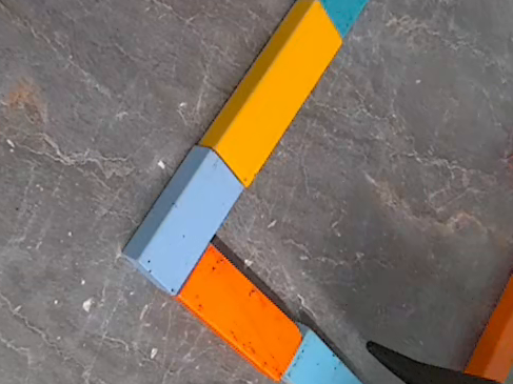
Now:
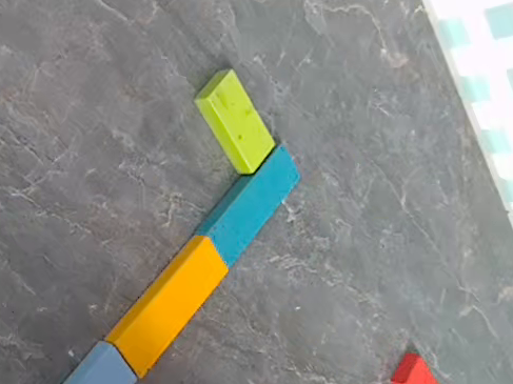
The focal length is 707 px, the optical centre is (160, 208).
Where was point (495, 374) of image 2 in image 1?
out of view
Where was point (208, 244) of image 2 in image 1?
[317, 10]
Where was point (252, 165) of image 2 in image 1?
out of view
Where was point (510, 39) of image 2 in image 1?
out of view
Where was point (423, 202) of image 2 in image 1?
out of view
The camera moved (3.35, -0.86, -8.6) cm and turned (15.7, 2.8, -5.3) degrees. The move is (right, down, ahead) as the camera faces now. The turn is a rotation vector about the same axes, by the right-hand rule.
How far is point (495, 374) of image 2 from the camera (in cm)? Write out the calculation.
In image 1: out of view, so can't triangulate
Estimated depth ≈ 69.1 cm
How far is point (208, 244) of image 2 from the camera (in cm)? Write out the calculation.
In image 1: (317, 10)
Lens distortion: small, but non-square pixels can throw off triangulation
Estimated depth ≈ 44.7 cm
